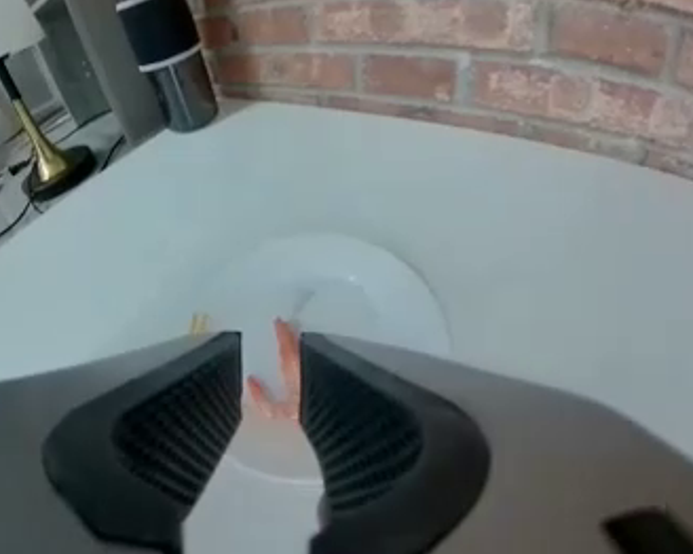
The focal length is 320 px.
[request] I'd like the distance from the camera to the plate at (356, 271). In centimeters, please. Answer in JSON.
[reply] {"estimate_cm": 21.1}
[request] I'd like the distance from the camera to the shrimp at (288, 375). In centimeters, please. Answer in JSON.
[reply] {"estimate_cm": 17.4}
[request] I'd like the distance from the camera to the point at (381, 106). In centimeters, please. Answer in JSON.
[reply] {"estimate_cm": 33.7}
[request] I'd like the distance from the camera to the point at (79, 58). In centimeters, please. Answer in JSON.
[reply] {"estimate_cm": 39.1}
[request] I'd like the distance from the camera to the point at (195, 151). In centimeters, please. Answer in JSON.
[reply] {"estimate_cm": 33.1}
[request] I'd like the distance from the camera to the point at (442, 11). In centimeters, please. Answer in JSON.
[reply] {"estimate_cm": 23.0}
